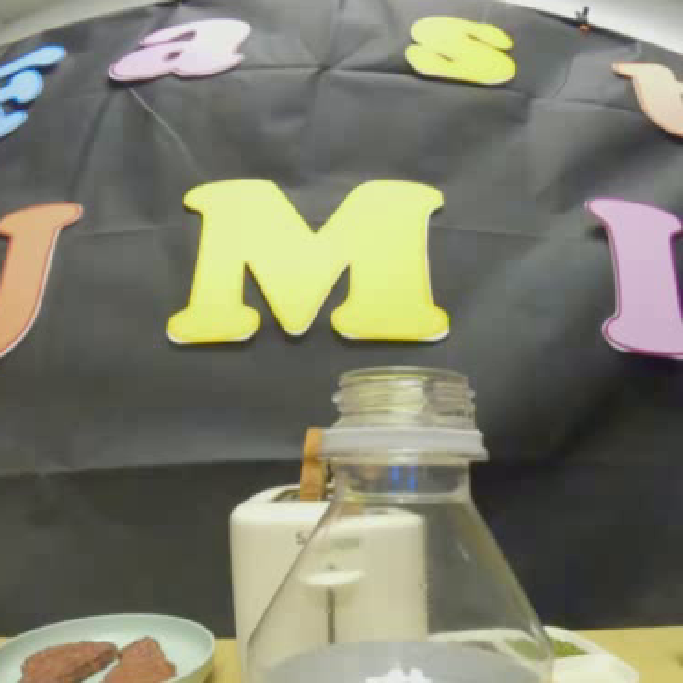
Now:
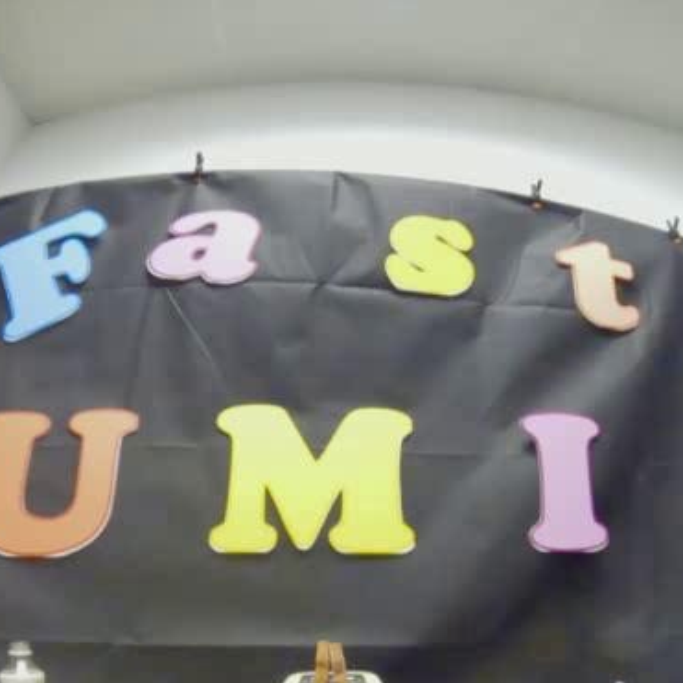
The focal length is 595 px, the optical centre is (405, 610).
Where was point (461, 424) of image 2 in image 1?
[507, 203]
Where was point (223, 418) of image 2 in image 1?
[192, 196]
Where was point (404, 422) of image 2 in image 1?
[432, 196]
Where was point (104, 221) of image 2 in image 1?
[64, 51]
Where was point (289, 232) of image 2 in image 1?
[286, 30]
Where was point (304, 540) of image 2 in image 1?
[297, 323]
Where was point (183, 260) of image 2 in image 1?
[153, 62]
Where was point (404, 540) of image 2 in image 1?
[434, 324]
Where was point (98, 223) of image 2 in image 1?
[57, 54]
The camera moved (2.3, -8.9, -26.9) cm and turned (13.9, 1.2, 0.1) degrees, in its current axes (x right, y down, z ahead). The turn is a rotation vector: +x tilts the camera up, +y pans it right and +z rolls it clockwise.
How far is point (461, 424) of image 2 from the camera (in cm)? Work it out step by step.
Same point in image 1: (507, 203)
Lens distortion: too large to triangulate
Depth ≈ 97.4 cm
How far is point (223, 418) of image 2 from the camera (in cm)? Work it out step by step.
Same point in image 1: (192, 196)
Lens distortion: too large to triangulate
Depth ≈ 89.9 cm
